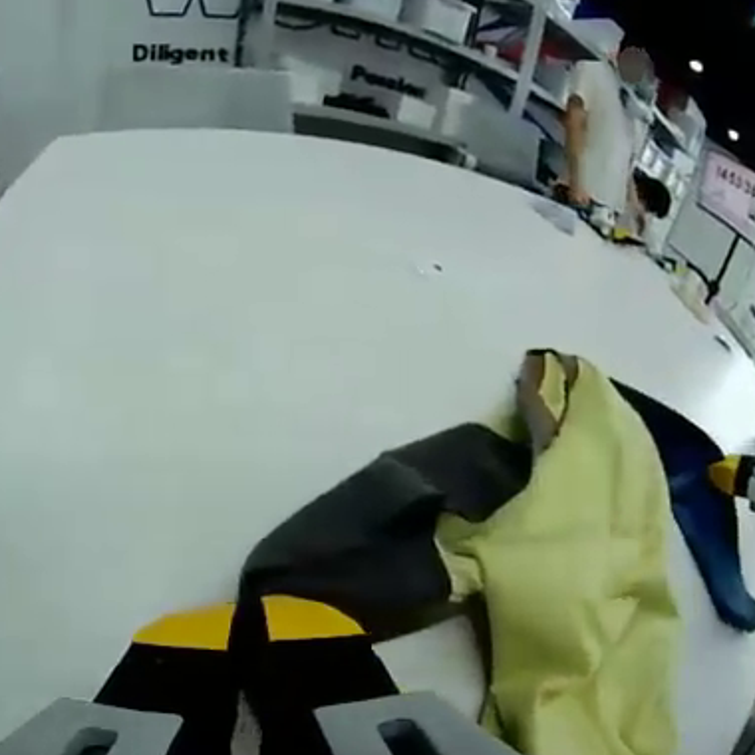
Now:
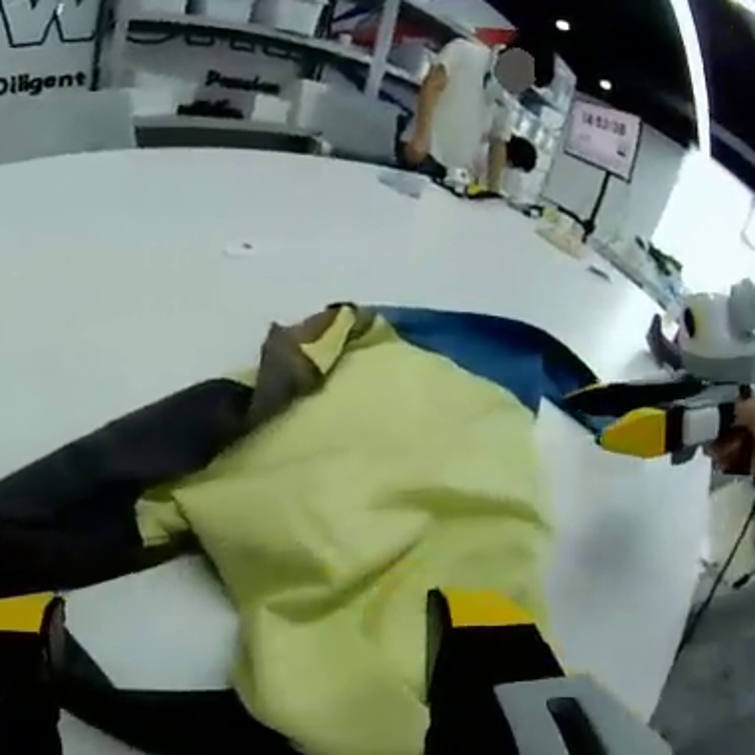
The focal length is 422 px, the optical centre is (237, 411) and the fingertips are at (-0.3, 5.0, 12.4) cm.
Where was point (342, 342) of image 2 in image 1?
[562, 394]
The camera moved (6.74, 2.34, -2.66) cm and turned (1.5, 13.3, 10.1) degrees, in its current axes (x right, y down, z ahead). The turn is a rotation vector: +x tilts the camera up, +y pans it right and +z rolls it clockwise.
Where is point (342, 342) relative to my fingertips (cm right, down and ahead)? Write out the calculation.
Same point in image 1: (562, 394)
Lens distortion: too large to triangulate
Estimated depth ≈ 30.9 cm
Right of the camera ≈ 7.9 cm
Down from the camera ≈ -5.2 cm
Offset = (right, down, depth) - fingertips = (7.9, -5.2, 30.9) - (-0.3, 5.0, 12.4) = (8.2, -10.2, 18.5) cm
Is that point where the fingertips would close? no
